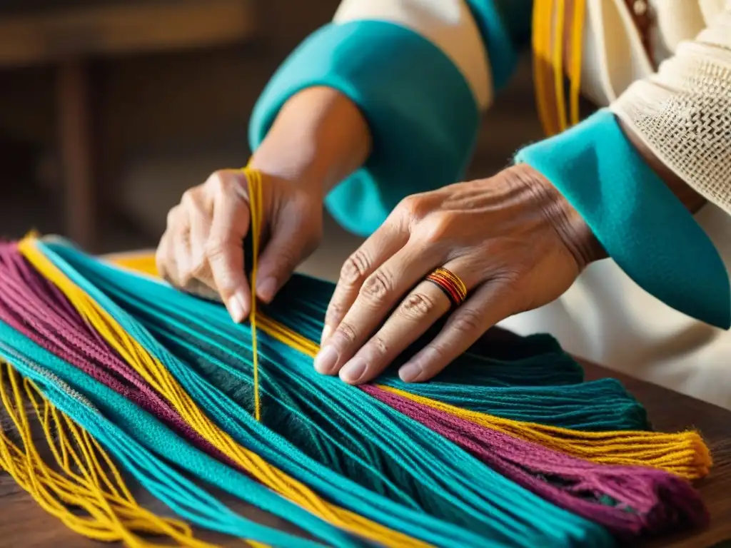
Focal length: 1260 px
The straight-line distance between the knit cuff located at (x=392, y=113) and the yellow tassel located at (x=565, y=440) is 11.8 inches.
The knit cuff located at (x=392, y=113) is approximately 5.3 inches in width.
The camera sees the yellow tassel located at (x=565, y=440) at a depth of 23.6 inches.
